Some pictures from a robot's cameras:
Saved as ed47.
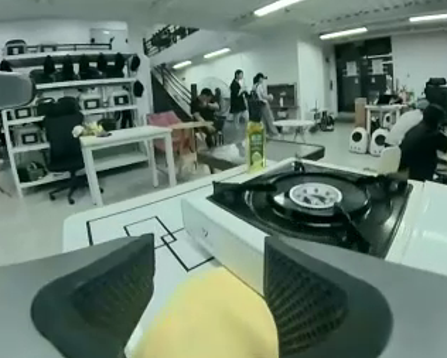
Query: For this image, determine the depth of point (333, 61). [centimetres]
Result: 488 cm
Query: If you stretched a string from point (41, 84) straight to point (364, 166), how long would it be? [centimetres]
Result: 463 cm
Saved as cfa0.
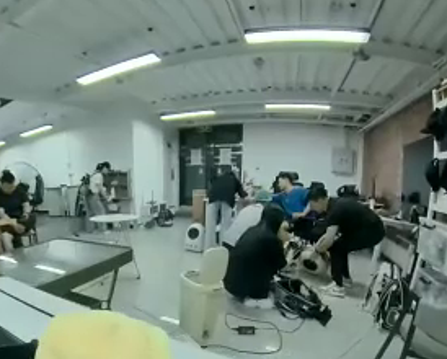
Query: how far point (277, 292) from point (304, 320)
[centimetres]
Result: 35 cm
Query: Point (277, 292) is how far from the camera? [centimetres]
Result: 214 cm
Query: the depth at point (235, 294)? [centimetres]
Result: 206 cm
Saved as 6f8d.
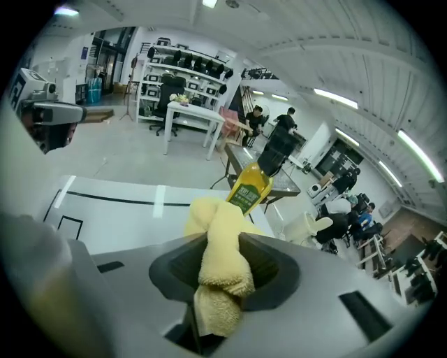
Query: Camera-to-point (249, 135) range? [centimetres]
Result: 261 cm
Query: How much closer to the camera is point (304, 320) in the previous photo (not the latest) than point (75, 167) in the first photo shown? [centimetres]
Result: 40 cm
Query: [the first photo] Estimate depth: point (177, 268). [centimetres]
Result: 30 cm
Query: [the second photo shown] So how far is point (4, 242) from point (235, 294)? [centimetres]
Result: 293 cm
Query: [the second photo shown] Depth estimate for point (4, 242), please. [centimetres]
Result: 226 cm
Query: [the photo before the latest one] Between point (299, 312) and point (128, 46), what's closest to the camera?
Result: point (299, 312)
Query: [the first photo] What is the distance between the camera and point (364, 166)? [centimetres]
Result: 280 cm
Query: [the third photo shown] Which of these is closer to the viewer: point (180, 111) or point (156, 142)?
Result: point (180, 111)
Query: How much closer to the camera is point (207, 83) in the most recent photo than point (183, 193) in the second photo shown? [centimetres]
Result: 411 cm
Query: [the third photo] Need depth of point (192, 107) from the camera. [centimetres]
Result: 145 cm
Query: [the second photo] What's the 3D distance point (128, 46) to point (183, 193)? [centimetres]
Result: 359 cm
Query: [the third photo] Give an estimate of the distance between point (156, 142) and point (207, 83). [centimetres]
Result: 189 cm
